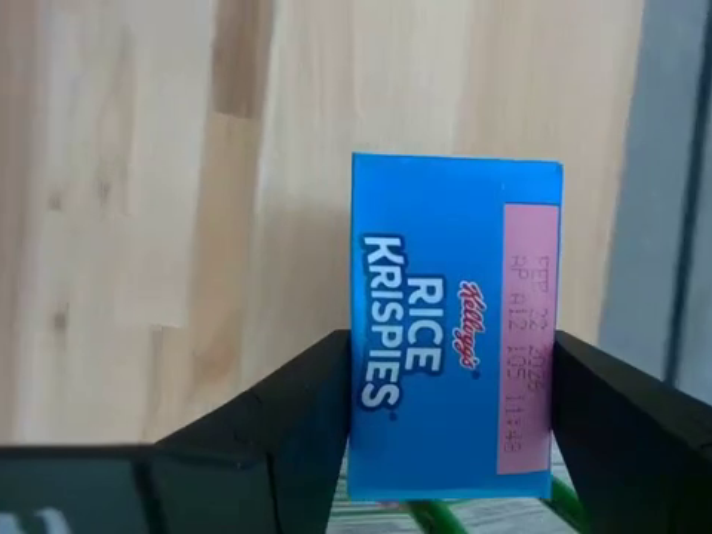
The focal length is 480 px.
- farther from lens, the point at (617,190) or the point at (370,48): the point at (617,190)
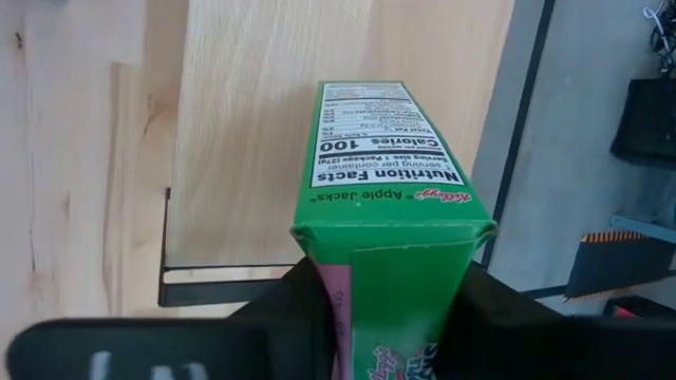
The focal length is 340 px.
- farther from lens, the point at (360,147) or the point at (92,254): the point at (92,254)
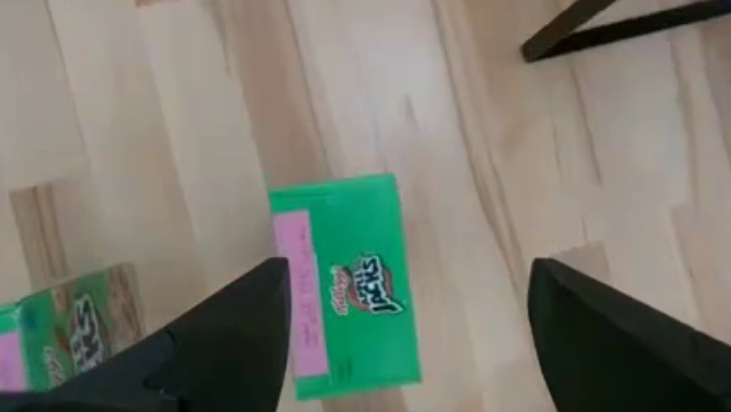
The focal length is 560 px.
- farther from lens, the point at (624,73) or the point at (256,312): the point at (624,73)
